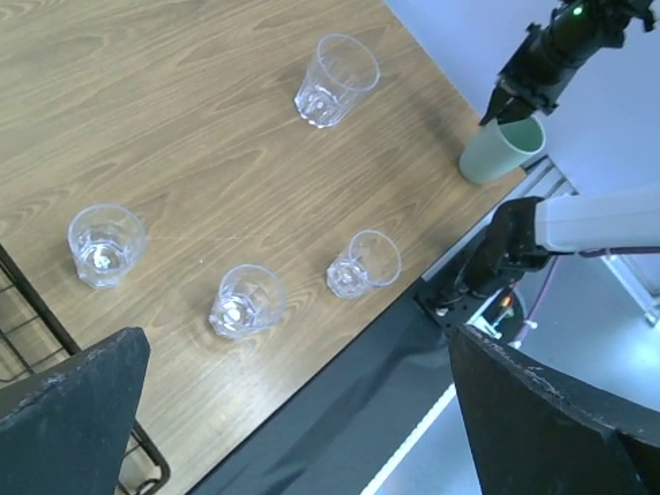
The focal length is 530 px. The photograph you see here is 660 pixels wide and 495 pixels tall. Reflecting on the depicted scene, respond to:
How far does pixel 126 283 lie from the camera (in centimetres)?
50.5

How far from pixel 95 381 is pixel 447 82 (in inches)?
33.02

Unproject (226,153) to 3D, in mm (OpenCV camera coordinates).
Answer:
(-123, -111, 617)

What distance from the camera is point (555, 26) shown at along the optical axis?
58.8 cm

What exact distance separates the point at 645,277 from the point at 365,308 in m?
0.53

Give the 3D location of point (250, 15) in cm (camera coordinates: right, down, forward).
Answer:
(-11.0, -31.7, 72.4)

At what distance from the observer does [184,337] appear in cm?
51.0

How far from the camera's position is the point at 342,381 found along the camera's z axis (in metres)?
0.57

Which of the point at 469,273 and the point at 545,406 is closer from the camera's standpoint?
the point at 545,406

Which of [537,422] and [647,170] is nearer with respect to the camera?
[537,422]

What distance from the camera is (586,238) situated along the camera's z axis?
0.54m

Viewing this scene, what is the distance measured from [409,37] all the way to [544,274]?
1.406 ft

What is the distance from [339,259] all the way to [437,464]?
9.97 inches

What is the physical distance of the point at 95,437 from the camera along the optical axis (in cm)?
10.8

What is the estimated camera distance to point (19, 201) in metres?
0.49

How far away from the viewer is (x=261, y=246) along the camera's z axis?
1.934ft

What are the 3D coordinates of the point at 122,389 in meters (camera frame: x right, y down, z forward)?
(-0.051, 0.035, 0.124)

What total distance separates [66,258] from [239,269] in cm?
16.5

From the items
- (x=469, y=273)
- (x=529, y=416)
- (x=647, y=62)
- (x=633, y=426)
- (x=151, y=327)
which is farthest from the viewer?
(x=647, y=62)

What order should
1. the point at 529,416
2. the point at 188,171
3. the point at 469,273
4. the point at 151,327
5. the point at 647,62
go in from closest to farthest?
1. the point at 529,416
2. the point at 151,327
3. the point at 188,171
4. the point at 469,273
5. the point at 647,62

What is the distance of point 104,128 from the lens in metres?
0.56

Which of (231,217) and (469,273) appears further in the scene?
(469,273)

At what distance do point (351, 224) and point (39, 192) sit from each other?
0.35 metres
